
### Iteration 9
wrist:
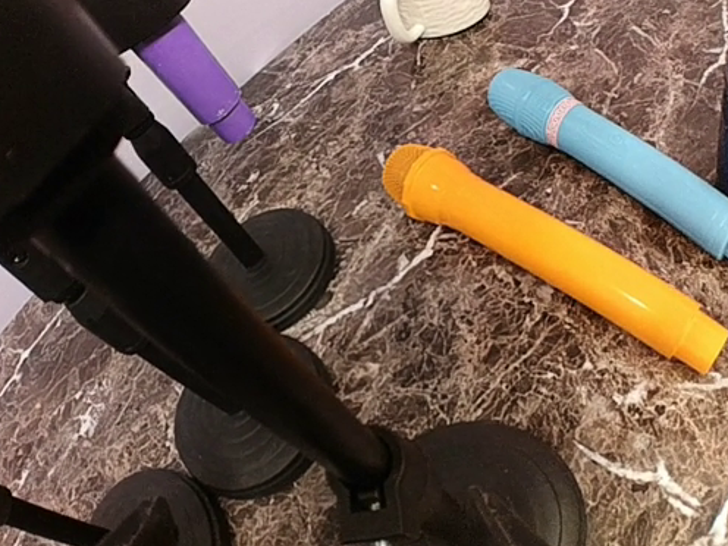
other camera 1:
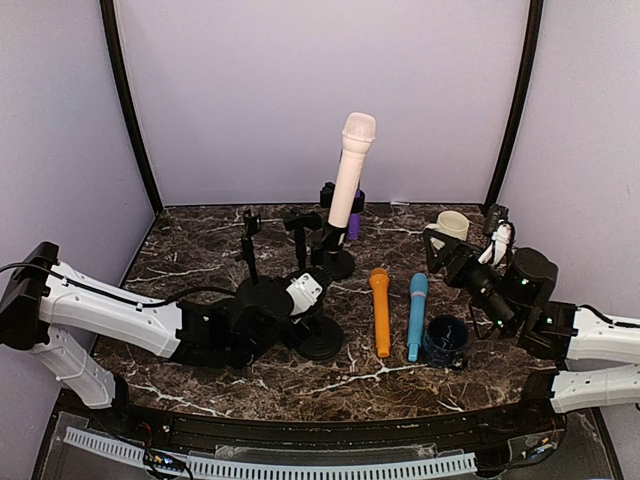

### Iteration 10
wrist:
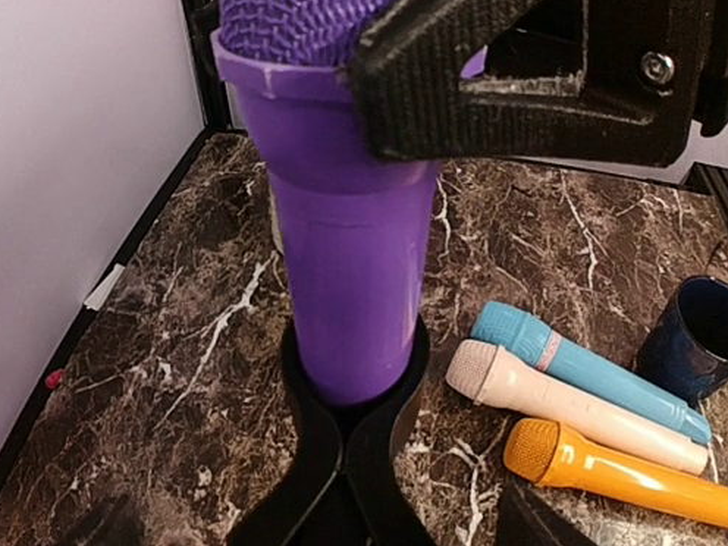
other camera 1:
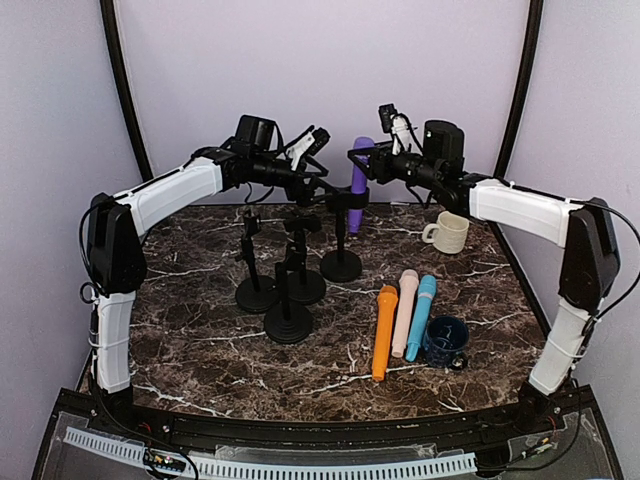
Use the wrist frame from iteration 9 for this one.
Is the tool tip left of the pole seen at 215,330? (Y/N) N
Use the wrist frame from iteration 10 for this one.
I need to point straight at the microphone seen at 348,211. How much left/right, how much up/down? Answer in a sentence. That's 0.5 cm right and 5.7 cm up.
